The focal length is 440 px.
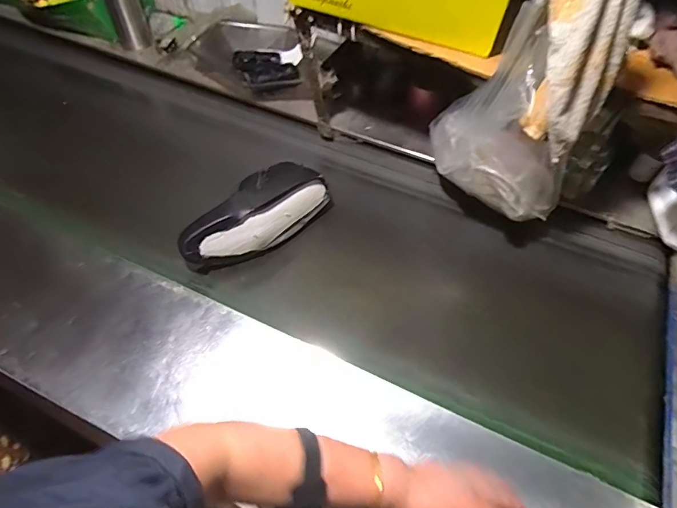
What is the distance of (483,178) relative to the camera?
0.72 metres

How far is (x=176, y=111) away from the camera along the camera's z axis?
3.891 feet

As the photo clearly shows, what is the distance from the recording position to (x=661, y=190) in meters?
0.82

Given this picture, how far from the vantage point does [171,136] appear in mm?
1281

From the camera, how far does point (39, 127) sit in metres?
1.10

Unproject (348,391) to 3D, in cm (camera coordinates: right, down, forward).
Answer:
(1.5, 19.4, 61.9)

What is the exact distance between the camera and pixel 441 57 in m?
0.69

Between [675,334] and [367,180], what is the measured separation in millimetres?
600

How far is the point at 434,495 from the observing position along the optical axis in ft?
1.53

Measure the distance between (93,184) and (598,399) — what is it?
54.30 inches

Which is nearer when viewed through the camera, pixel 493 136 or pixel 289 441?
pixel 289 441

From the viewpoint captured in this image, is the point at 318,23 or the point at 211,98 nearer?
the point at 318,23

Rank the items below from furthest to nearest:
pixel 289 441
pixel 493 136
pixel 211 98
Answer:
1. pixel 211 98
2. pixel 493 136
3. pixel 289 441

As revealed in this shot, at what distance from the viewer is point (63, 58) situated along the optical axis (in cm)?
103.1

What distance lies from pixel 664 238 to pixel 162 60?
1177mm

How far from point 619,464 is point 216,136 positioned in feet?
3.98

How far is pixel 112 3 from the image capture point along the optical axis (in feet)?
3.70

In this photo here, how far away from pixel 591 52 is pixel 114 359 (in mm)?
738

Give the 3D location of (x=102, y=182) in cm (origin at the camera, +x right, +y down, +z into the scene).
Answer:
(-70.7, -21.5, 132.9)

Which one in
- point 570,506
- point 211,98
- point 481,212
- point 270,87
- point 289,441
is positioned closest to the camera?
point 289,441

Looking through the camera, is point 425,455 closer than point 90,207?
Yes

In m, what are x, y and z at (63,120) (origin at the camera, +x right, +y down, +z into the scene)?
(-0.682, -0.331, 1.105)

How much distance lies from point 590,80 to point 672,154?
200 millimetres
